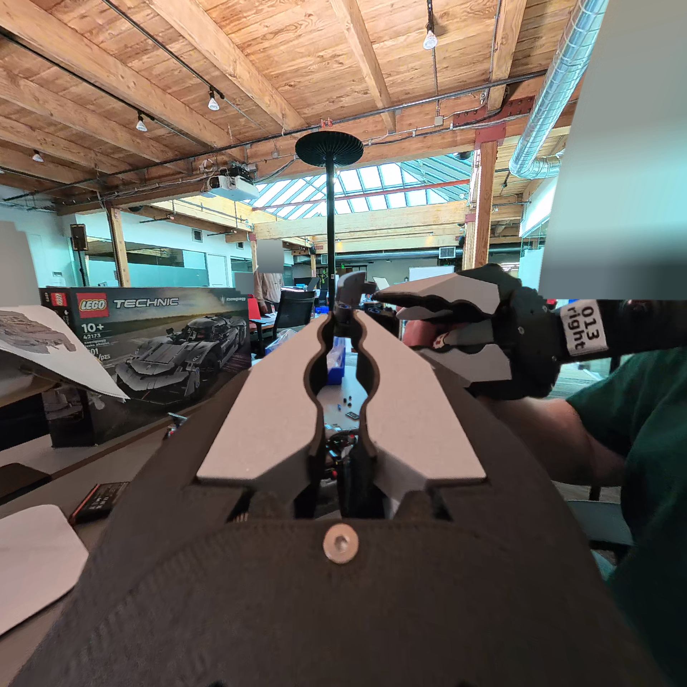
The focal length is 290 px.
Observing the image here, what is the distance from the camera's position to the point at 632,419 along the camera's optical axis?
0.32 meters

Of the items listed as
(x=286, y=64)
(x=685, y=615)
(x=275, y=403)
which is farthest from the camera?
(x=286, y=64)

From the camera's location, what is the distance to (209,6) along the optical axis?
244.8cm

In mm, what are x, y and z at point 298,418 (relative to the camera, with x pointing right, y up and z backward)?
(-12, -20, -78)

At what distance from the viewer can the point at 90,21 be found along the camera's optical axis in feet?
8.42

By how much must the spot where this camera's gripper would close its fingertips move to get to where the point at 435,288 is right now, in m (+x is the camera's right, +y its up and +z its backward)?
(0.057, 0.018, -0.027)

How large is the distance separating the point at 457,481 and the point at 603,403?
42.0 cm

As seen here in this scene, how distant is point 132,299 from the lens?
20.19 inches

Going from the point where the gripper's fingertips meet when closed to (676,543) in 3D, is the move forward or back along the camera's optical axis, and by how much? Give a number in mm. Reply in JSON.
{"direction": "forward", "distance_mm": 85}

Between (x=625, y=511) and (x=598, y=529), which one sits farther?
(x=598, y=529)

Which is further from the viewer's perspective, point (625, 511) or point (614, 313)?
point (625, 511)

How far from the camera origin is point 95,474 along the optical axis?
40.7 cm

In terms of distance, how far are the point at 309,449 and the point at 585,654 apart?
0.05 meters

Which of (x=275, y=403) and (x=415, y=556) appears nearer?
(x=415, y=556)

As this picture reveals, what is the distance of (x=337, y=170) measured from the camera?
15.002 feet

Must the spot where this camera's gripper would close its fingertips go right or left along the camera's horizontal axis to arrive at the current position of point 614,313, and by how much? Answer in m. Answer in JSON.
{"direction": "right", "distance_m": 0.175}

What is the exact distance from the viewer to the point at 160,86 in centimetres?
338.9

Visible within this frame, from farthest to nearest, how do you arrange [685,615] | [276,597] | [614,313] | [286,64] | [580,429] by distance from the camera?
[286,64] → [580,429] → [685,615] → [614,313] → [276,597]

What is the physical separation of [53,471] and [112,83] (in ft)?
14.10

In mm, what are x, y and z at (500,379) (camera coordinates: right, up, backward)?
(104, -24, -191)

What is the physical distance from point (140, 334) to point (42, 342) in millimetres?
190

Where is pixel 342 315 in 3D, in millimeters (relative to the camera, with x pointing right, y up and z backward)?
(0, 13, -140)

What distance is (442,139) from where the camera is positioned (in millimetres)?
3806

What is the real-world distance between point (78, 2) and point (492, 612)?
14.173 ft

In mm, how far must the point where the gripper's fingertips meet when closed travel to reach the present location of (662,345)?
183

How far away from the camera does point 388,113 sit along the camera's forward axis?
11.826ft

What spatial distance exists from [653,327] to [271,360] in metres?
0.21
